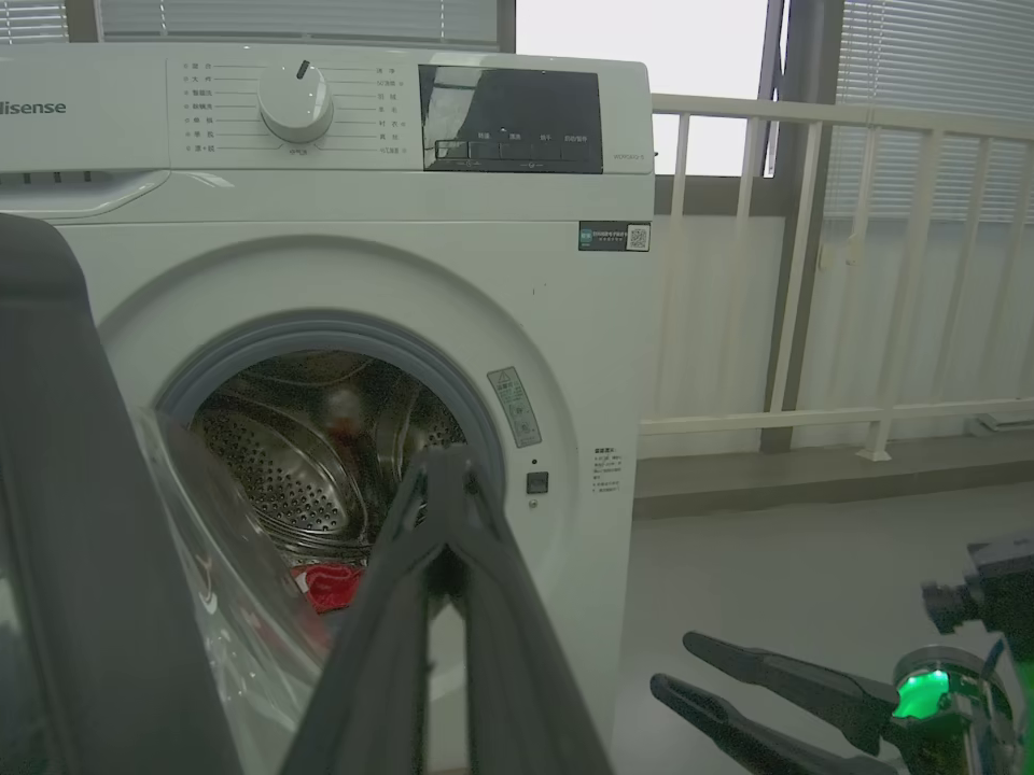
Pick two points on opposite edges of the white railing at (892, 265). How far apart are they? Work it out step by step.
True size ≈ 92.2 cm
Opposite edges: (881, 460), (902, 111)
Size in the image = sqrt((902 - 881)^2 + (460 - 111)^2) = 350 px
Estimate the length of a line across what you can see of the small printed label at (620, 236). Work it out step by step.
True size ≈ 6.3 cm
Opposite edges: (578, 235), (650, 237)
Size in the image = sqrt((650 - 578)^2 + (237 - 235)^2) = 72 px
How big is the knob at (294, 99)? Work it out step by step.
True size ≈ 5.6 cm
Opposite edges: (288, 65), (303, 142)
Size in the image = sqrt((303 - 288)^2 + (142 - 65)^2) = 78 px
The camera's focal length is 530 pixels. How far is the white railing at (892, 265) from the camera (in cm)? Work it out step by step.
Depth = focal length * true size / size in the image = 530 * 92.2 / 350 = 139.6 cm
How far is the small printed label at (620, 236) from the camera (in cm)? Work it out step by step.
Depth = focal length * true size / size in the image = 530 * 6.3 / 72 = 46.4 cm
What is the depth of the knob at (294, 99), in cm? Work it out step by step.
Depth = focal length * true size / size in the image = 530 * 5.6 / 78 = 38.1 cm
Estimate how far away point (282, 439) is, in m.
0.804
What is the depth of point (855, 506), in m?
1.405
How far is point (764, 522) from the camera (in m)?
1.390
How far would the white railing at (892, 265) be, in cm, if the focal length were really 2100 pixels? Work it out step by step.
Depth = focal length * true size / size in the image = 2100 * 92.2 / 350 = 553.2 cm
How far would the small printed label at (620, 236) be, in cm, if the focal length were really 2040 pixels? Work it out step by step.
Depth = focal length * true size / size in the image = 2040 * 6.3 / 72 = 178.5 cm
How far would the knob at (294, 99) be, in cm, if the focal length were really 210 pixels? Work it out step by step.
Depth = focal length * true size / size in the image = 210 * 5.6 / 78 = 15.1 cm
